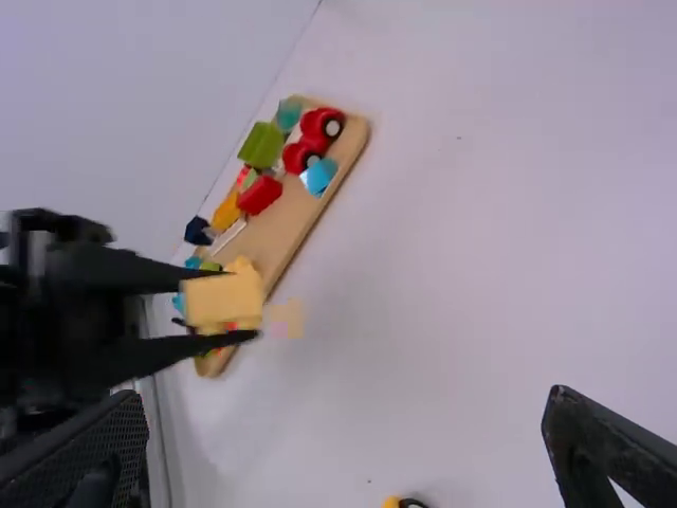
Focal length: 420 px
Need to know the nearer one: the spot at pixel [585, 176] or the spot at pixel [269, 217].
the spot at pixel [585, 176]
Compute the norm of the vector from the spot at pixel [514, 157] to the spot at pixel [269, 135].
0.356m
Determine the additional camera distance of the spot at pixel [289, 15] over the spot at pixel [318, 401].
0.377m
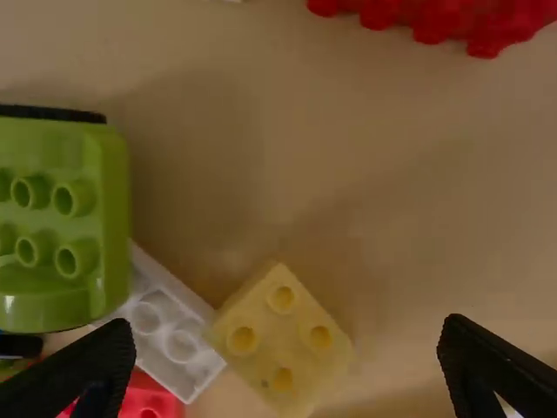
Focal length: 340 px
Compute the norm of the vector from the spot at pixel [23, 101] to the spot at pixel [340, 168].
0.120m
